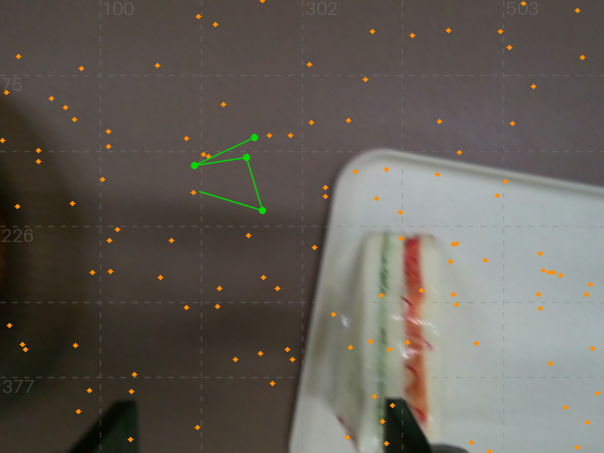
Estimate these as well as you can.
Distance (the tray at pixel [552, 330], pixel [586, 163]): 12 cm
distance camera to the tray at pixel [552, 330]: 31 cm
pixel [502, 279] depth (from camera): 31 cm
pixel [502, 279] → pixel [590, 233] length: 7 cm
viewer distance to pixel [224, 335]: 34 cm
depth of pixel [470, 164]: 30 cm
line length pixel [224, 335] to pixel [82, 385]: 13 cm
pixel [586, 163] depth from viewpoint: 30 cm
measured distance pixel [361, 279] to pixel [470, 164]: 11 cm
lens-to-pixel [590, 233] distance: 30 cm
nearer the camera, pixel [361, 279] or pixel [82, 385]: pixel [361, 279]
